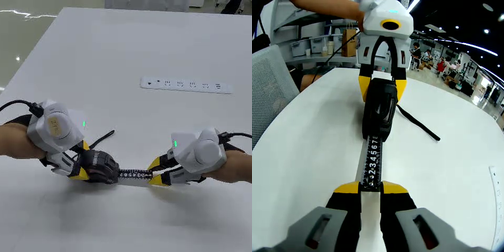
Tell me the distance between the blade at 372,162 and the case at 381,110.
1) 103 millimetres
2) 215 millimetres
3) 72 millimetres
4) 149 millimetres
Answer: 3
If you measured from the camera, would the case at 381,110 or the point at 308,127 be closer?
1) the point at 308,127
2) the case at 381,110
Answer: 2
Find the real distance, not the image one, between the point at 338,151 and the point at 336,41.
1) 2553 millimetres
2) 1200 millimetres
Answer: 2
